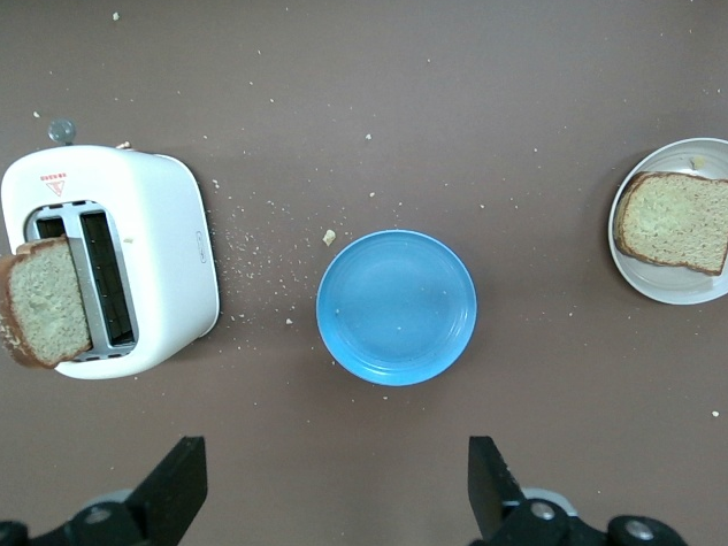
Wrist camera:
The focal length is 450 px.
Query: Please tell me whether the toaster located at (145, 251) or the blue plate located at (396, 307) is farther from the camera.
Result: As for the toaster located at (145, 251) and the blue plate located at (396, 307), the farther away is the blue plate.
Query: How far from the camera would you say the beige plate located at (673, 286) is? No need to be exact.
Result: Seen from the camera, the beige plate located at (673, 286) lies at a depth of 55 cm.
Query: Guess how far the spot at pixel (460, 179) is from the lens. No need to be exact.
Result: The distance from the camera to the spot at pixel (460, 179) is 55 cm.
Query: Report the depth value at the spot at pixel (408, 178). No need to be exact.
Result: From the lens, the spot at pixel (408, 178) is about 55 cm away.
Query: Please tell me the depth of the spot at pixel (39, 250) as seen from the camera. No need to be exact.
Result: The camera is separated from the spot at pixel (39, 250) by 38 cm.
Query: Is the separation between the spot at pixel (31, 430) and the camera under 40 cm? Reply YES or NO.
Result: NO
